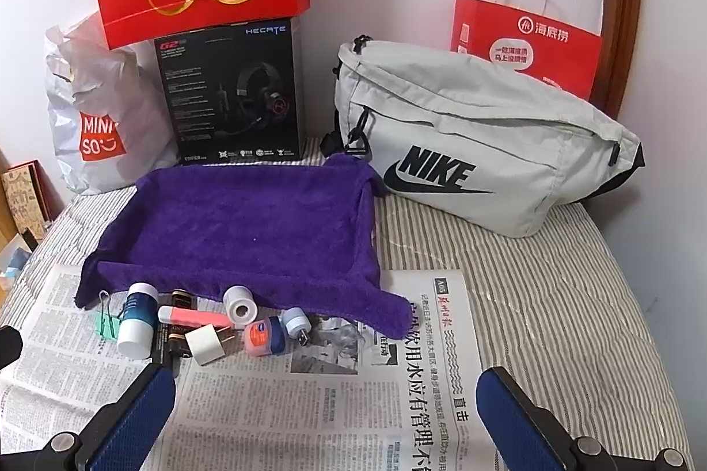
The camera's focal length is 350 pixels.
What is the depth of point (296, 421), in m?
0.271
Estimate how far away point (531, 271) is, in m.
0.381
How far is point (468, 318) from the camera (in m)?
0.332
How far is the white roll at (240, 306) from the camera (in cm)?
33.2
